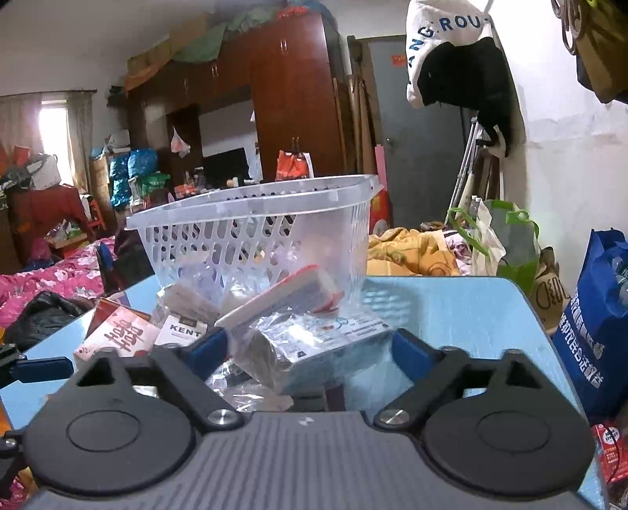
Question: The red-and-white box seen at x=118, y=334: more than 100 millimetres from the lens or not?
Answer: yes

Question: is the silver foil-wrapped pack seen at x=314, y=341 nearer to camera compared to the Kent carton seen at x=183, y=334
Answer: yes

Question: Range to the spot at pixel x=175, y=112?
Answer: roughly 2761 millimetres

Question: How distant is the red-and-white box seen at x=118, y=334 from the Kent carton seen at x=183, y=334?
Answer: roughly 56 millimetres

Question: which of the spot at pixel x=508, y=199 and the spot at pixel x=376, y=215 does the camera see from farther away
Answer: the spot at pixel x=376, y=215

